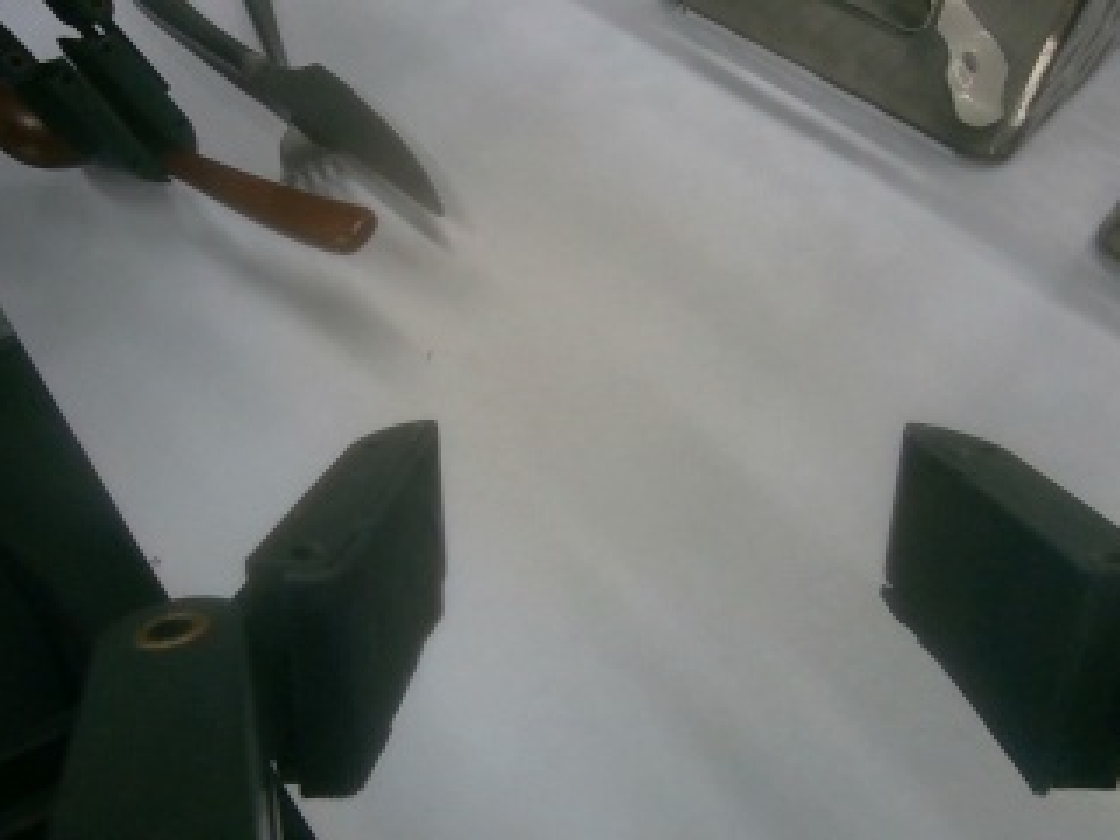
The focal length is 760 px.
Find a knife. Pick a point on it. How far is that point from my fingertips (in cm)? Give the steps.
Where the fingertips would meet: at (657, 465), depth: about 11.2 cm
Knife: at (316, 103), depth: about 28.1 cm
Forward = object depth - fingertip depth = 28.1 - 11.2 = 16.9 cm
Right of the fingertips: about -11.3 cm
Down from the fingertips: about -12.4 cm
Straight-line distance = sqrt(forward^2 + right^2 + down^2) = sqrt(16.9^2 + (-11.3)^2 + (-12.4)^2) = 23.8 cm
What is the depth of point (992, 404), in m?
0.206
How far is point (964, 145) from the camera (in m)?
0.240
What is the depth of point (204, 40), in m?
0.314
